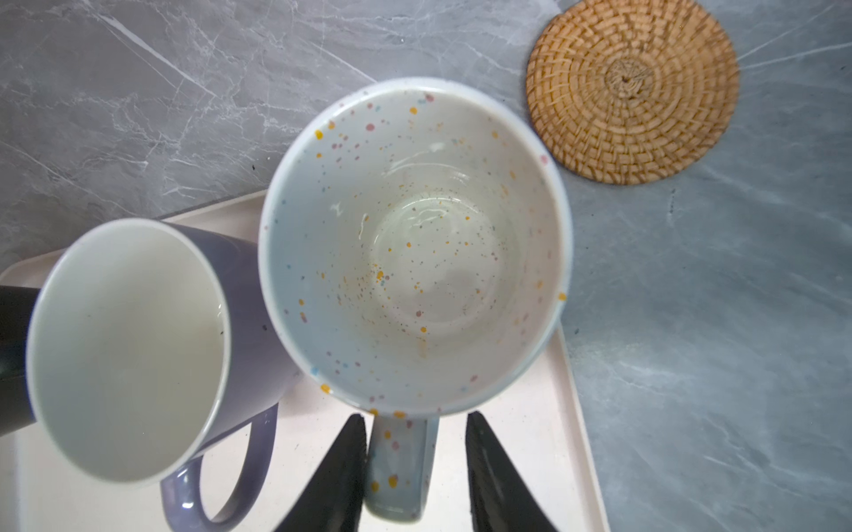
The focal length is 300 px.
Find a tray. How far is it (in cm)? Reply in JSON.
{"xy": [534, 414], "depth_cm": 16.0}
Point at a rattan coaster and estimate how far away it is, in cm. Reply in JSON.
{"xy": [634, 71], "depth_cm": 16.5}
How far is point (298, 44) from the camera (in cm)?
20.9
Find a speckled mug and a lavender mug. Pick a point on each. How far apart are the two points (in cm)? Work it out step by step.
Speckled mug: pixel (415, 248), depth: about 13.8 cm
Lavender mug: pixel (158, 361), depth: about 14.7 cm
Difference in the image plane: about 13.7 cm
Depth difference = 14.7 - 13.8 = 0.9 cm
Total distance = sqrt(difference in the image plane^2 + depth difference^2) = sqrt(13.7^2 + 0.9^2) = 13.7 cm
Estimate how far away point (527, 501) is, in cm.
6.1
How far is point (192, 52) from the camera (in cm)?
22.3
